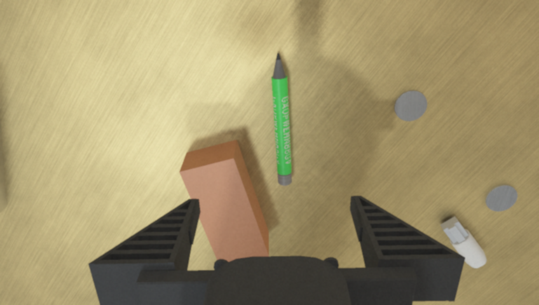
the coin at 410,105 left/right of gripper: Right.
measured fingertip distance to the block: 92 millimetres.
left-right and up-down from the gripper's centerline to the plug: 133 millimetres to the right and 92 millimetres down.
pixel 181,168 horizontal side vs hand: Left.
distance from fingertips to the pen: 90 millimetres.
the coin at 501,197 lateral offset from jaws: 157 millimetres to the right.
